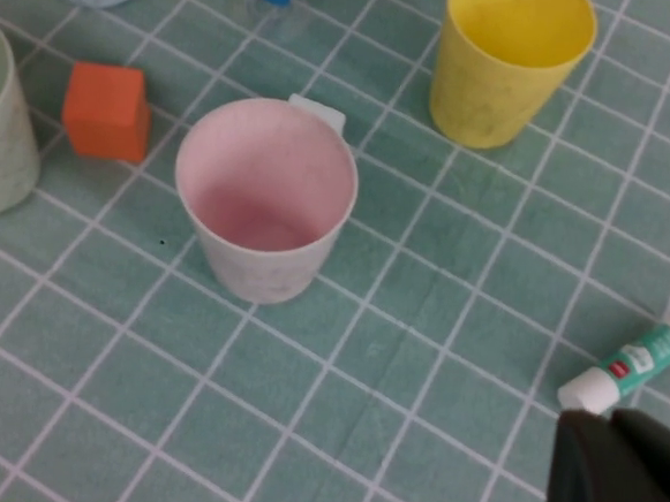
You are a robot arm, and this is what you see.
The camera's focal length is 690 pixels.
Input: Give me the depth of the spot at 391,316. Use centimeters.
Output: 38.5 centimeters
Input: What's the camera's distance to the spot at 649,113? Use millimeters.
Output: 471 millimeters
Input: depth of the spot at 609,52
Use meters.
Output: 0.488 meters
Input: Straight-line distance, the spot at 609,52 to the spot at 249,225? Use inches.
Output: 11.1 inches
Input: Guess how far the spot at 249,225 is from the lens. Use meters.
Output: 0.388 meters
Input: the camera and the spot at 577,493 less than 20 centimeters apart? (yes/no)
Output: yes
